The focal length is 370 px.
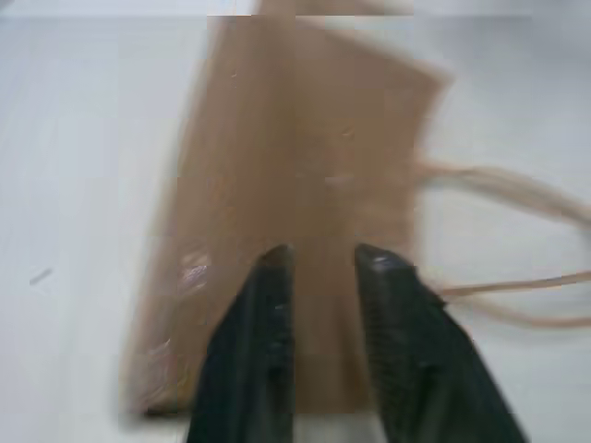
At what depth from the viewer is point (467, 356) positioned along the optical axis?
63 millimetres

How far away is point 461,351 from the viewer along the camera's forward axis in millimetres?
64

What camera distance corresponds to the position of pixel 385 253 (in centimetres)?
8.7

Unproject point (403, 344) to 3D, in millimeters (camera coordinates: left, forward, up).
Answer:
(-19, 65, -21)

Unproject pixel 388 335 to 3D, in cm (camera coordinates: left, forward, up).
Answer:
(-1.7, 6.9, -2.1)

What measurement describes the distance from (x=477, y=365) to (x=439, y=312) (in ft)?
0.038

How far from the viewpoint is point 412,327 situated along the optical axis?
0.067 metres

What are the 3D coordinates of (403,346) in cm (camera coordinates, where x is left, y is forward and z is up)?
(-1.9, 6.4, -2.2)

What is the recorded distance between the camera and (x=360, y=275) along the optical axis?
8.5cm

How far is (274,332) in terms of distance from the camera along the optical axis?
2.61 inches

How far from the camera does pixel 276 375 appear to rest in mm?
62

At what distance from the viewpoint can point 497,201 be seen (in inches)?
7.61

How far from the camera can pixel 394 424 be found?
0.069 metres
